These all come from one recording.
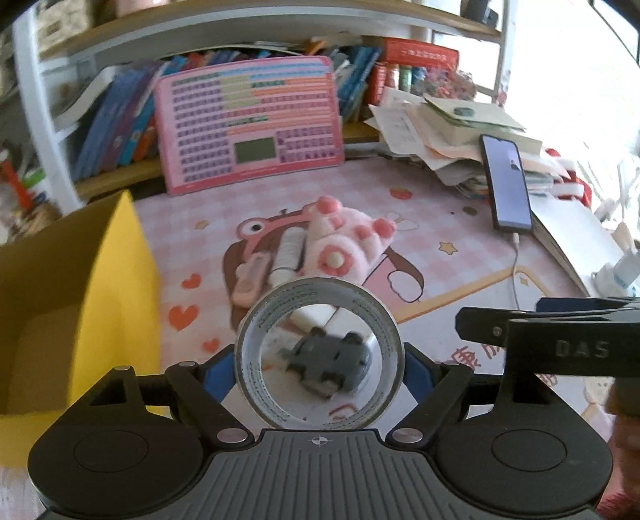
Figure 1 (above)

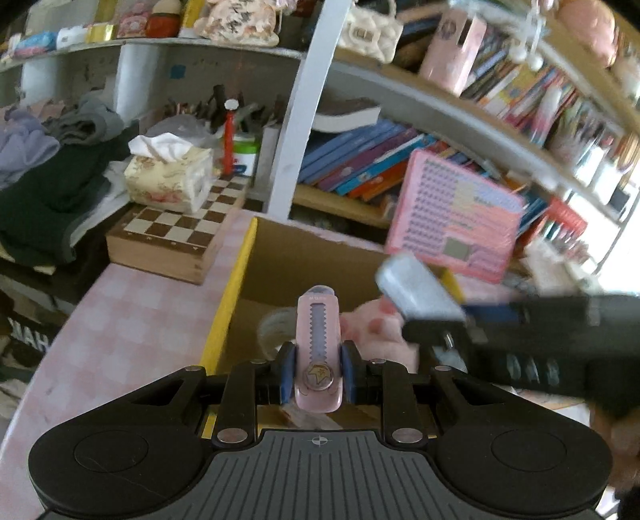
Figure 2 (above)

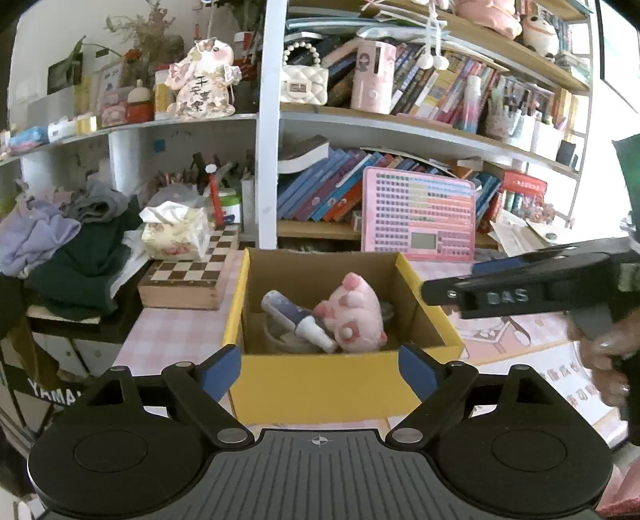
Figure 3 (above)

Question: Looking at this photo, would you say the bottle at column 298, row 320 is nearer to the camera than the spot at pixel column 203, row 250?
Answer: Yes.

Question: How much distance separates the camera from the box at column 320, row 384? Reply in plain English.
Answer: Depth: 27.3 centimeters.

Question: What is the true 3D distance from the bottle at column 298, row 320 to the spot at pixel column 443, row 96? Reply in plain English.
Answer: Estimated: 65.0 centimeters.

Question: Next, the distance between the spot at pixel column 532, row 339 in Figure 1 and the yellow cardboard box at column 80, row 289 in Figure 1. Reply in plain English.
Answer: Just about 39.8 centimeters.

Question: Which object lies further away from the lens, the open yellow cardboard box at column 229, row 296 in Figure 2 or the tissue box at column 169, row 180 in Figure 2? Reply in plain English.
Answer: The tissue box is further away.

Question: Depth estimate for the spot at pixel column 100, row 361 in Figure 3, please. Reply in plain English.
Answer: The camera is 90.7 centimeters from the spot at pixel column 100, row 361 in Figure 3.

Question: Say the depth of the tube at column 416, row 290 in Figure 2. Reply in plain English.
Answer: The camera is 17.1 centimeters from the tube at column 416, row 290 in Figure 2.

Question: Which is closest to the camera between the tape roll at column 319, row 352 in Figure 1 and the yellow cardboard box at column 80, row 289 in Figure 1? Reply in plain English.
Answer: The tape roll sits closer.

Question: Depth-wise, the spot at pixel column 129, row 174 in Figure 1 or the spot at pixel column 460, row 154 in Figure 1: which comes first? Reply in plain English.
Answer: Going with the spot at pixel column 460, row 154 in Figure 1.

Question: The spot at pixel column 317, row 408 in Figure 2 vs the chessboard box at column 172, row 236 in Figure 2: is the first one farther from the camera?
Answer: No.

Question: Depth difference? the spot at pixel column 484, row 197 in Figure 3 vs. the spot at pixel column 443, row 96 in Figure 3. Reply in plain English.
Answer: It's 15.0 centimeters farther away.

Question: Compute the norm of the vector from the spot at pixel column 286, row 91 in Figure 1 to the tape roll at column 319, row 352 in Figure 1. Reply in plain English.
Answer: They're about 44.5 centimeters apart.

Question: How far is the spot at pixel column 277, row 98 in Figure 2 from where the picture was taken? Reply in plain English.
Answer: Depth: 64.5 centimeters.

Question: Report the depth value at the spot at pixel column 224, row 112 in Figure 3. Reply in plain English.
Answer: The depth is 52.1 centimeters.

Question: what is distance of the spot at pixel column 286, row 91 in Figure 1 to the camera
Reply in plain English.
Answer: About 44.1 centimeters.

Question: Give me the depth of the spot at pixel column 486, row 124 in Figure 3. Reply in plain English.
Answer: Close to 64.0 centimeters.

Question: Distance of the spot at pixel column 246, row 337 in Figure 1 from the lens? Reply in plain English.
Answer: About 12.7 centimeters from the camera.

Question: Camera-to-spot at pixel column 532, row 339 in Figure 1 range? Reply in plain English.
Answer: Looks like 7.8 centimeters.

